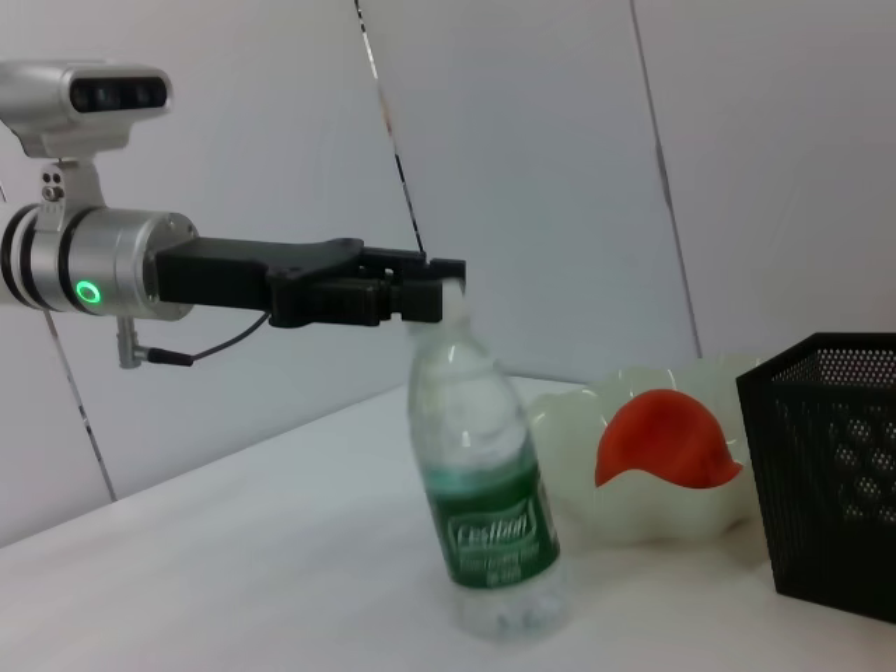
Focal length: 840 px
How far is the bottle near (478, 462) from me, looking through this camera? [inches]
Close to 15.8 inches.
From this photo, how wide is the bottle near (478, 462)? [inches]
Roughly 2.2 inches.
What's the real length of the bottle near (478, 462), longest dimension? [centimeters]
It's 15.8 centimeters long.
